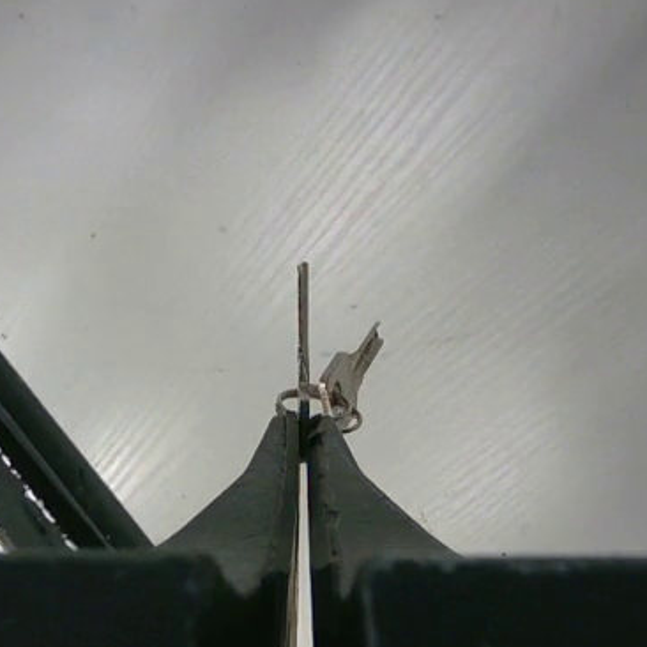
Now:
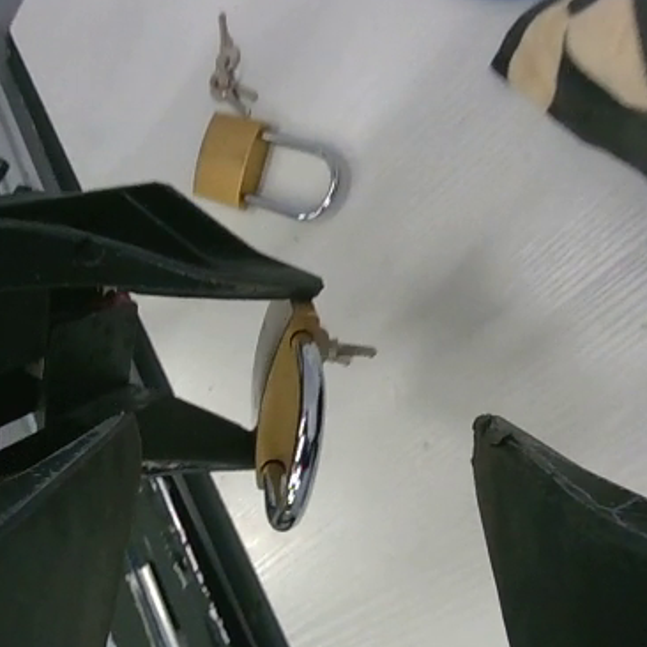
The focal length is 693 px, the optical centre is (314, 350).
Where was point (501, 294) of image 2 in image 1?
[273, 19]
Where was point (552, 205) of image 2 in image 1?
out of view
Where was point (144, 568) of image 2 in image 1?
out of view
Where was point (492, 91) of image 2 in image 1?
out of view
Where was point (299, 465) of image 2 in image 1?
moved
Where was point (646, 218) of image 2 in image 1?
out of view
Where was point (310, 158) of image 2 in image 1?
out of view
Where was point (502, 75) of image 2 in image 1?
out of view
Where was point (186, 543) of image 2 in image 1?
out of view
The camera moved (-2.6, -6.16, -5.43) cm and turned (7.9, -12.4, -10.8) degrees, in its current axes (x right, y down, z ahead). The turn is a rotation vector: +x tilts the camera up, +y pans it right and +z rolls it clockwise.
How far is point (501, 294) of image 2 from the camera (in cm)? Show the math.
Match in image 1: (273, 19)
Lens distortion: small
Without the rotation = (273, 19) rotated by (-7.9, 12.4, 10.8) degrees = (474, 137)
Disparity in y = 137 - 294 = -157 px
Pixels from centre = 137 - 350 = -213 px
Depth = (focal length * move down - pixels from centre * move ahead) / disparity = (693 * (-6.16) - (-213) * (-5.43)) / (-157) = (-4268.88 - 1156.59) / (-157) = -5425.47 / (-157) = 34.6 cm
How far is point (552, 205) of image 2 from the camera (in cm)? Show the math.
Match in image 1: out of view, so can't triangulate
Estimated depth: about 32.6 cm
